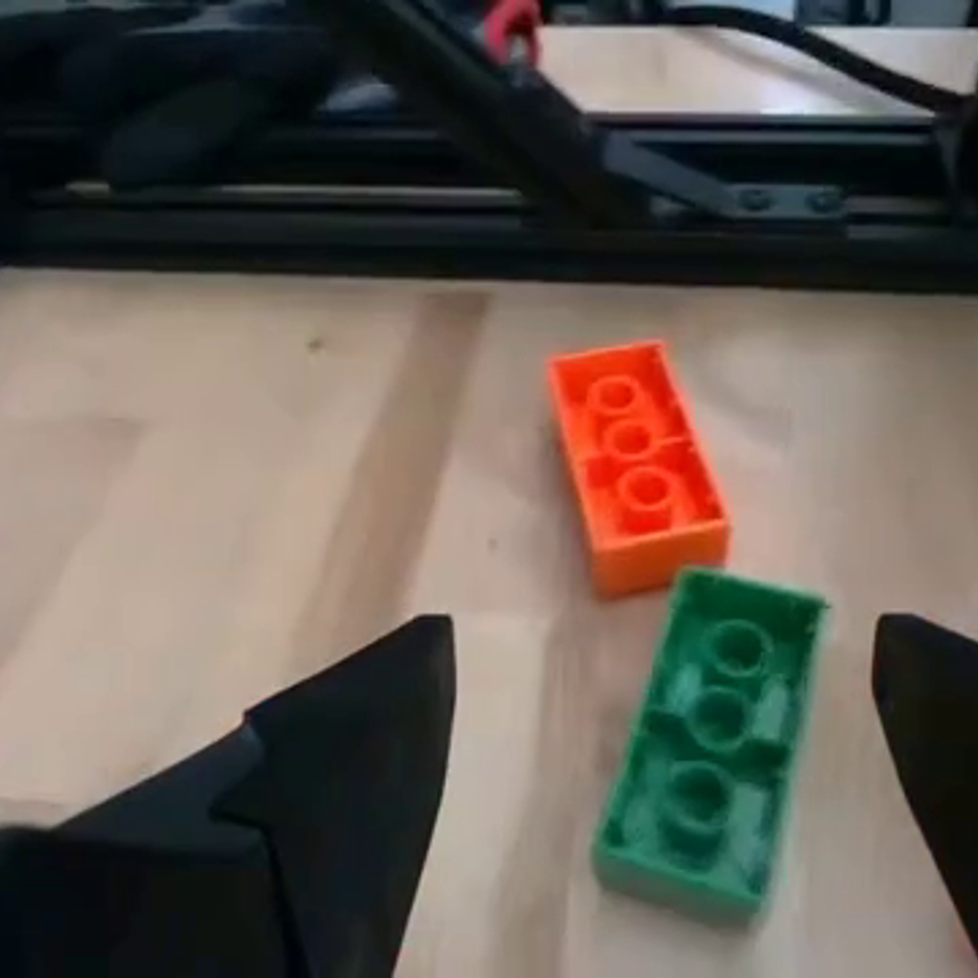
Question: If the robot turned its wrist camera as little as possible so that the green studded plastic brick seen at (691, 829) just slipped out of view, would it turn right or left?
Answer: Left

Question: To push the green studded plastic brick seen at (691, 829) out of the shot without it ever being centred, should the camera turn right or left?
Answer: Left

Question: If this photo were flipped top-to-bottom, on which side of centre would the orange block seen at (656, 520) be: left or right?
Answer: Right

